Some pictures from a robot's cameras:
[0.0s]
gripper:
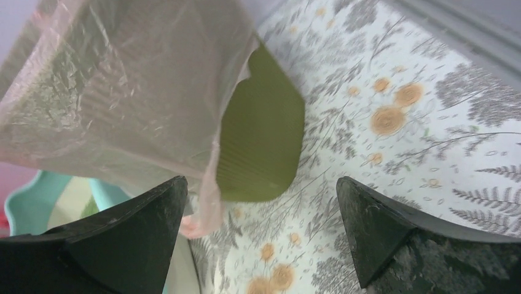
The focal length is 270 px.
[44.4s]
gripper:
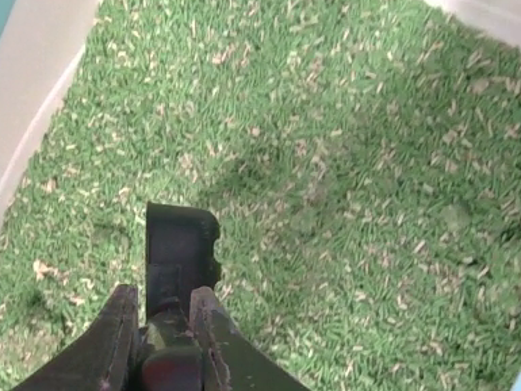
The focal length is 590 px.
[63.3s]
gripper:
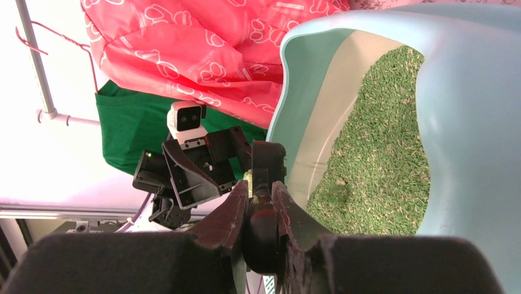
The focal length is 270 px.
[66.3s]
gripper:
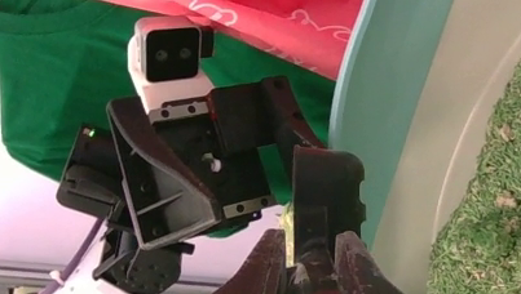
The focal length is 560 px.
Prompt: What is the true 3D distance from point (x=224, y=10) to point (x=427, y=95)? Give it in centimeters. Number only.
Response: 15.6

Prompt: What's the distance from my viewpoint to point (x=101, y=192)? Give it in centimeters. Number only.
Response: 45.3

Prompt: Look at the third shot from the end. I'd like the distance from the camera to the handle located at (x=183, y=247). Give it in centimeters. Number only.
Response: 20.1

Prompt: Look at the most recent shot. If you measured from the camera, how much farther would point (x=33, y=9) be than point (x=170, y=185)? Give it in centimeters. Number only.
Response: 19.1

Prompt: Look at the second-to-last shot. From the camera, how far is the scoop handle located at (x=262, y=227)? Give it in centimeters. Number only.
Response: 9.6

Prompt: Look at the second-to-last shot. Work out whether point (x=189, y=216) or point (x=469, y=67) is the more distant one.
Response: point (x=189, y=216)

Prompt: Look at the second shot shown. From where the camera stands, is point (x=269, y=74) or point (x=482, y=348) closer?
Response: point (x=482, y=348)

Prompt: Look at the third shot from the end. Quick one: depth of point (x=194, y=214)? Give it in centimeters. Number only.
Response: 21.1

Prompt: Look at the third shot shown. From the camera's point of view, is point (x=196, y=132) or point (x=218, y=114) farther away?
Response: point (x=218, y=114)

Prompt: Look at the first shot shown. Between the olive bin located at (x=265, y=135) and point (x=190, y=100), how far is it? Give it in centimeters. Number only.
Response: 13.5

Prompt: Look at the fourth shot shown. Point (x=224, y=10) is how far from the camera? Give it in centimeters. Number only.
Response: 39.8

